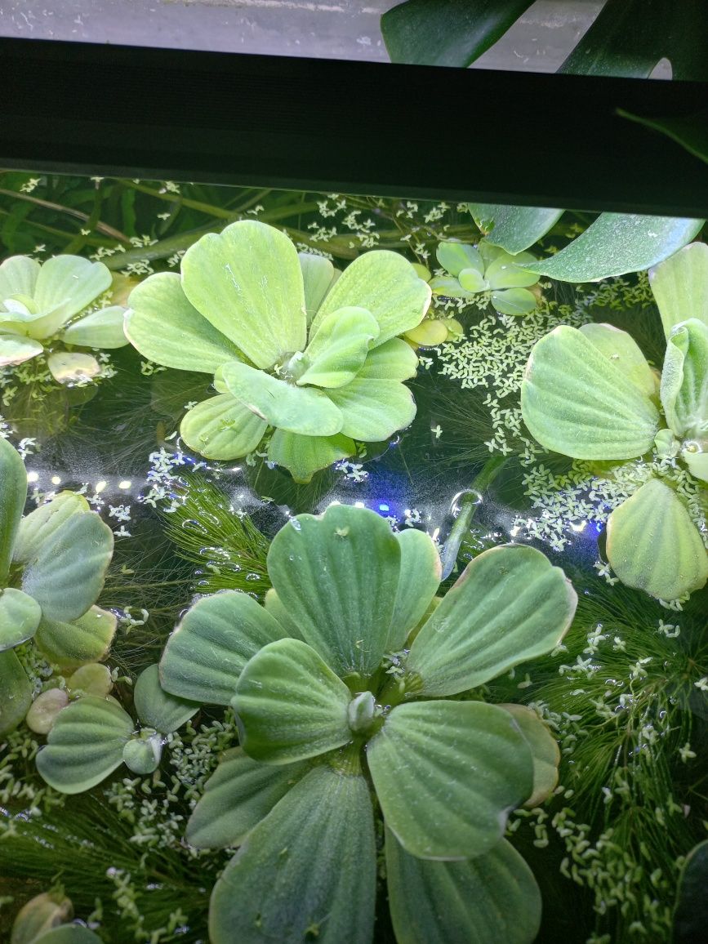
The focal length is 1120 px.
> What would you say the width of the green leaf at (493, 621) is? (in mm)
about 28 millimetres
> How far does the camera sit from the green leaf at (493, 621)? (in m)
about 0.296 metres
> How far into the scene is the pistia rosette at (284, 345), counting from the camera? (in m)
about 0.357 metres
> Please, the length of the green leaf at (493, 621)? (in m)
about 0.049 metres
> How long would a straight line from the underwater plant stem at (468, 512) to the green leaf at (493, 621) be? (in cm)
about 4.8 centimetres
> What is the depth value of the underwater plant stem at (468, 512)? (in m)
about 0.336 metres
